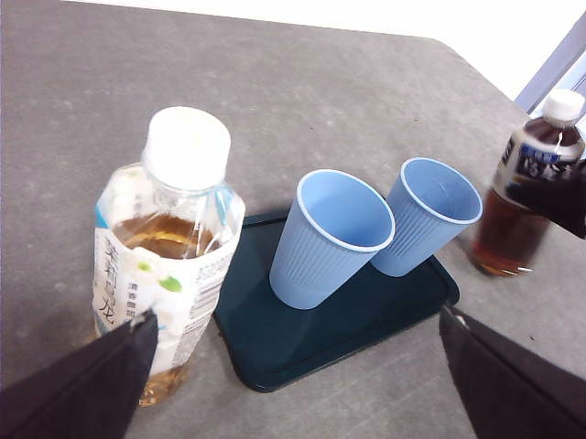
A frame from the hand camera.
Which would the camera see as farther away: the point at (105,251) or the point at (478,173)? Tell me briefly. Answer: The point at (478,173).
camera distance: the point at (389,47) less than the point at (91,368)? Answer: Nope.
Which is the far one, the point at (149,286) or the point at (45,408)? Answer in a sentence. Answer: The point at (149,286) is further away.
